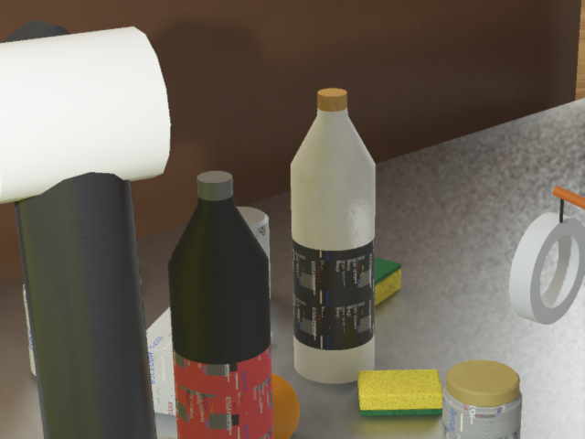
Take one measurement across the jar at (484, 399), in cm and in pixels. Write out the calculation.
Actual size ≈ 7.3 cm
Opposite edges: (442, 399), (521, 399)
Apparent size = 521 − 442 = 79 px
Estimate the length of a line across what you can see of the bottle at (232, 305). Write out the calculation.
Actual size ≈ 8.5 cm
Opposite edges: (170, 307), (269, 304)
Apparent size = √((269 − 170)² + (307 − 304)²) = 99 px
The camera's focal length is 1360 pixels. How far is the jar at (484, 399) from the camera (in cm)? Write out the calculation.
Depth = focal length × actual size / apparent size = 1360 × 7.3 / 79 = 125.7 cm
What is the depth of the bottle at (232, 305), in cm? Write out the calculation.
Depth = focal length × actual size / apparent size = 1360 × 8.5 / 99 = 116.8 cm
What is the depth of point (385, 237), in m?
1.826
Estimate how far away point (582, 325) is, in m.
1.571
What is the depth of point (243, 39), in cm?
194.6
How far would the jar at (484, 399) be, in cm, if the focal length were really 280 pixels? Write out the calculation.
Depth = focal length × actual size / apparent size = 280 × 7.3 / 79 = 25.9 cm
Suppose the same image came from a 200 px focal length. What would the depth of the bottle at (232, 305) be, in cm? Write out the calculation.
Depth = focal length × actual size / apparent size = 200 × 8.5 / 99 = 17.2 cm
